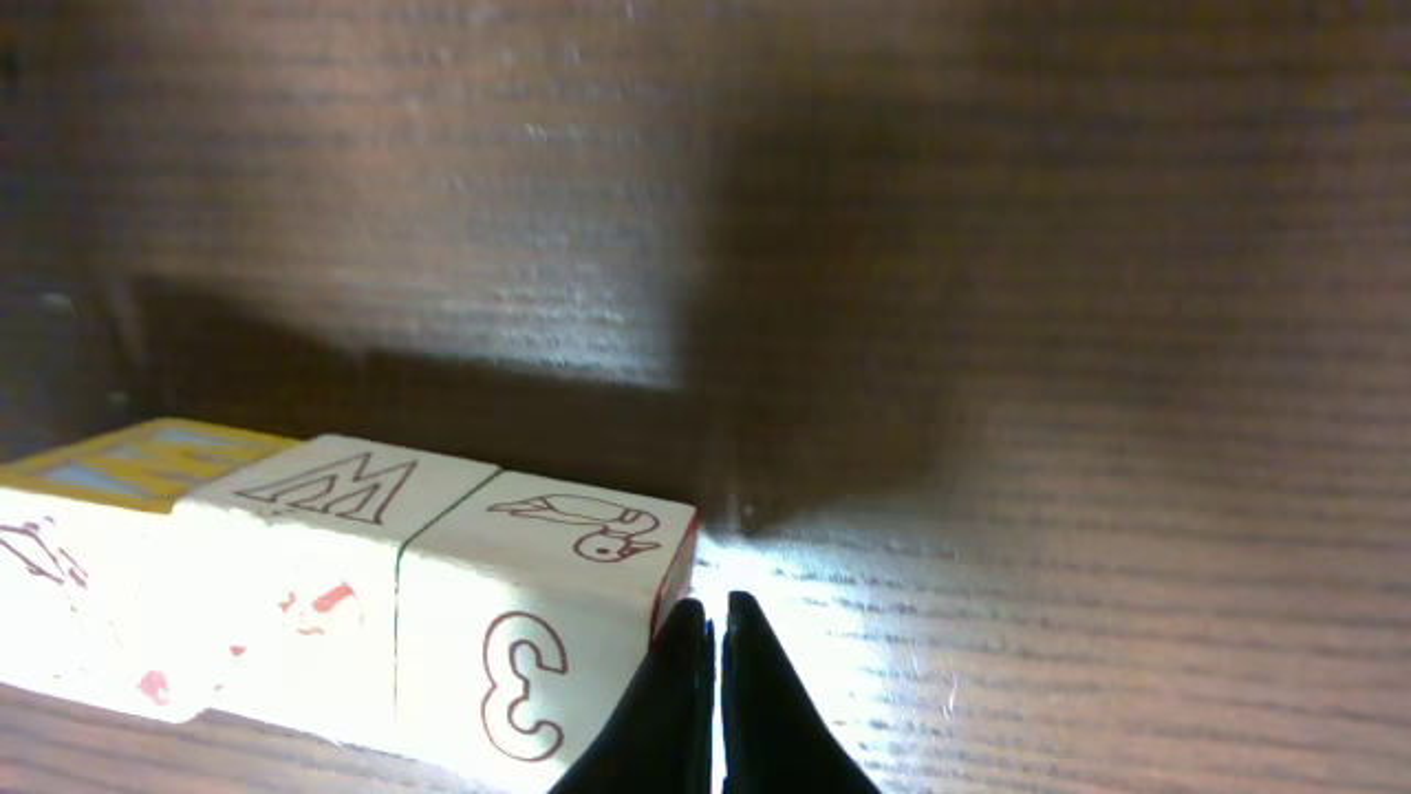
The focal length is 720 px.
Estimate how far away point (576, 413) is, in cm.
10.9
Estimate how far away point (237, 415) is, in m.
0.116
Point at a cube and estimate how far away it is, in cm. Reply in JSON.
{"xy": [305, 521], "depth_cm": 8.6}
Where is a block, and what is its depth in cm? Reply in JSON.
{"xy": [545, 572], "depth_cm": 8.2}
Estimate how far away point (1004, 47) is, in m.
0.090
